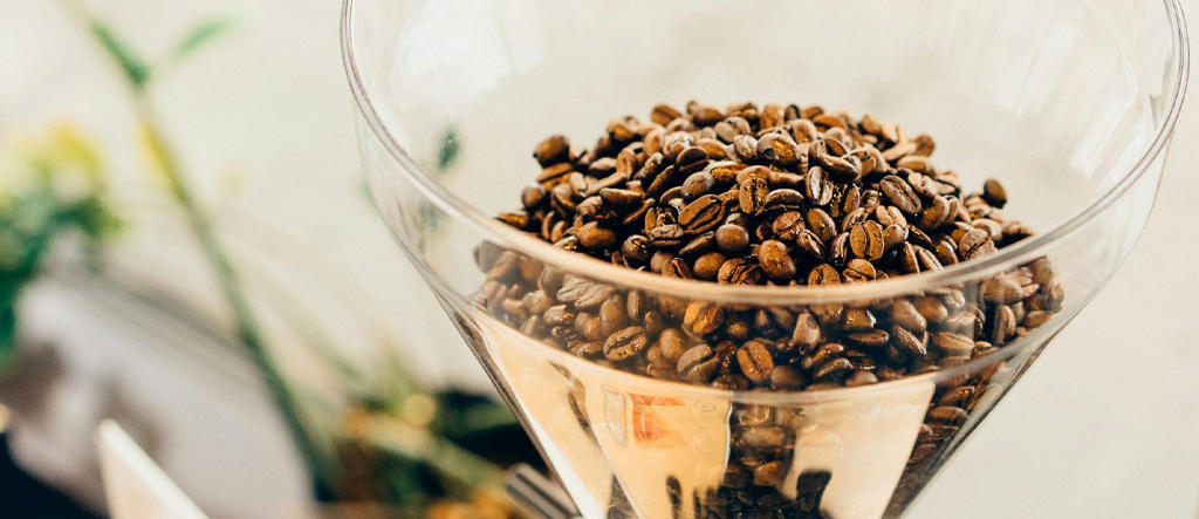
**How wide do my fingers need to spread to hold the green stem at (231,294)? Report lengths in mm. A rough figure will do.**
8 mm.

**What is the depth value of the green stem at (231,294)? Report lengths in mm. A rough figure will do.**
463 mm.

